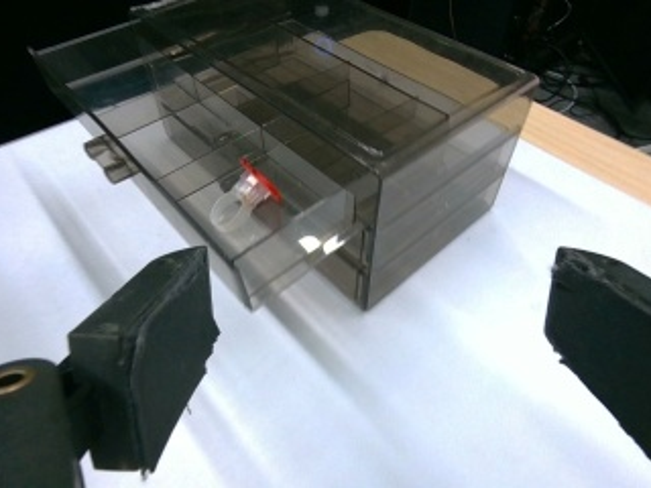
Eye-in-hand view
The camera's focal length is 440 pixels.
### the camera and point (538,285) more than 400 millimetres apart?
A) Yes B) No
B

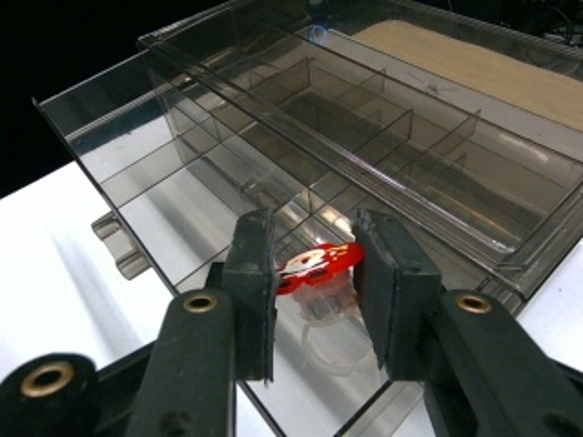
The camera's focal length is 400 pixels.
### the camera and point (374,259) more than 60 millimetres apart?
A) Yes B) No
A

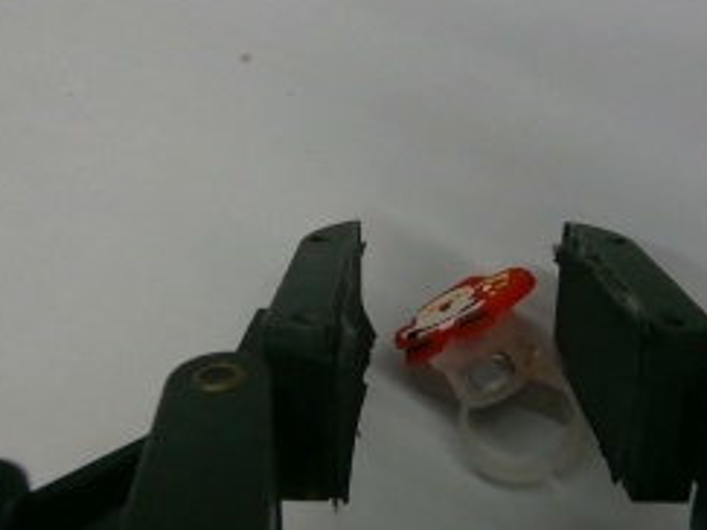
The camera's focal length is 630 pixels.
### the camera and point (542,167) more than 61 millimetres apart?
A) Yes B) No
A

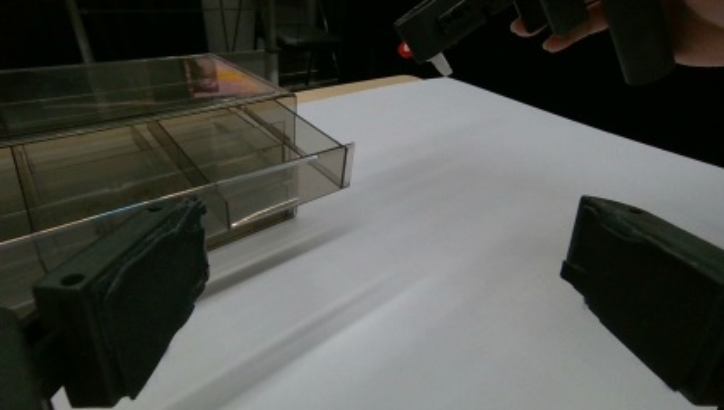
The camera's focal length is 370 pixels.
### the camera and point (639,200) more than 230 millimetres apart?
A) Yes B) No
A

